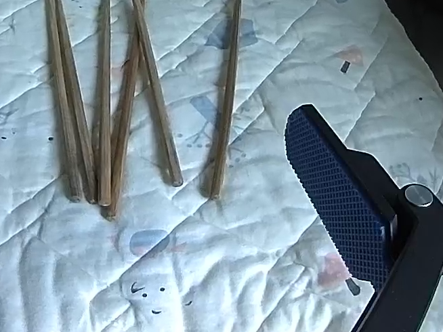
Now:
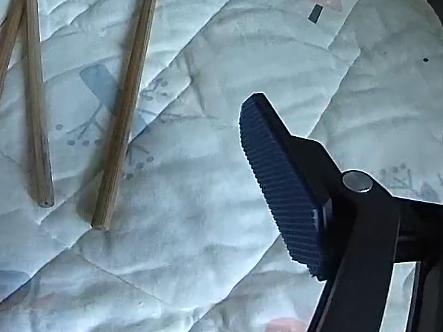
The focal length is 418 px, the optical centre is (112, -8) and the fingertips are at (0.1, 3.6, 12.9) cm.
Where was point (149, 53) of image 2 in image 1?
[236, 89]
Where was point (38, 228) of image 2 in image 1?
[170, 202]
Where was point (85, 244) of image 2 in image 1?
[204, 211]
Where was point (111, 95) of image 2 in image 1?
[213, 115]
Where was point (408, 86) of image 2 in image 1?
[408, 117]
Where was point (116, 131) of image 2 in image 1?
[220, 138]
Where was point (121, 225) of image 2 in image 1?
[228, 197]
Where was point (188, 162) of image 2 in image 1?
[269, 157]
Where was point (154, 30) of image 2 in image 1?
[238, 74]
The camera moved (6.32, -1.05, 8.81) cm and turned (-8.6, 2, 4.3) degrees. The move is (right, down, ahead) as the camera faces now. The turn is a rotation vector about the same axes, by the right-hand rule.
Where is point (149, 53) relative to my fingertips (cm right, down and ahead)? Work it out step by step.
Match in image 1: (236, 89)
Lens distortion: too large to triangulate
Depth ≈ 20.6 cm
Right of the camera = (x - centre x) · depth / focal length = (149 - 112) · 20.6 / 418 = 1.8 cm
Down from the camera = (y - centre y) · depth / focal length = (53 - (-8)) · 20.6 / 418 = 3.0 cm
From the fingertips = (right, down, depth) - fingertips = (1.8, 3.0, 20.6) - (0.1, 3.6, 12.9) = (1.7, -0.6, 7.7) cm
Between the fingers? no
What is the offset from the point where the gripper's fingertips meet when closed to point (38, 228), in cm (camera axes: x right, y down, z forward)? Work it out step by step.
Match in image 1: (170, 202)
Lens distortion: too large to triangulate
Depth ≈ 14.6 cm
Right of the camera ≈ -3.0 cm
Down from the camera ≈ 9.4 cm
From the fingertips = (right, down, depth) - fingertips = (-3.0, 9.4, 14.6) - (0.1, 3.6, 12.9) = (-3.1, 5.8, 1.7) cm
Between the fingers? no
